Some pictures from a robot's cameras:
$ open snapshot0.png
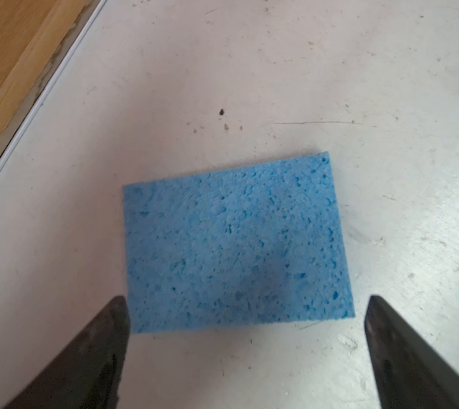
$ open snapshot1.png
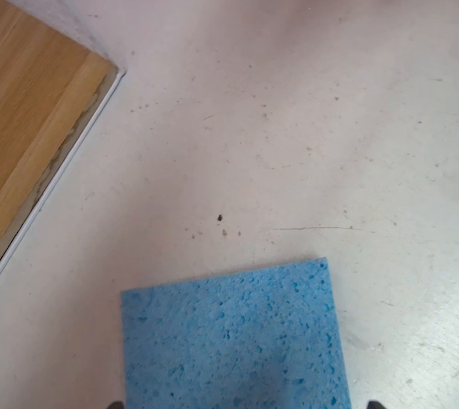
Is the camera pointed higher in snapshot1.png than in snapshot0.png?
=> Yes.
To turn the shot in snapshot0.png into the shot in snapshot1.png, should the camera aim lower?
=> No.
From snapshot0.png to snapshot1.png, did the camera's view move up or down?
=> Up.
